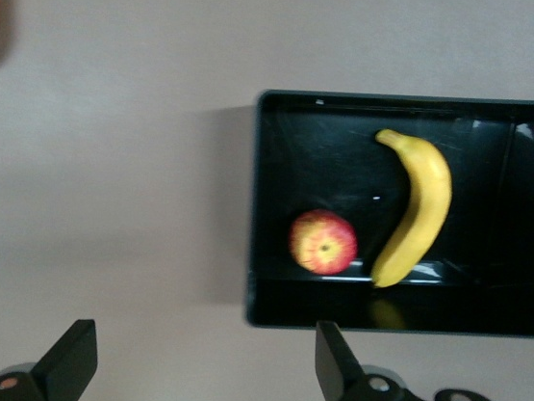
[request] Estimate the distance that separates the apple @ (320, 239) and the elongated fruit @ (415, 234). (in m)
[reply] 0.121
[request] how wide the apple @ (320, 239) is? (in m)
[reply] 0.074
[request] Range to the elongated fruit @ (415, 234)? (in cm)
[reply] 43.4
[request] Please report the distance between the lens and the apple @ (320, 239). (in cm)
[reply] 40.5
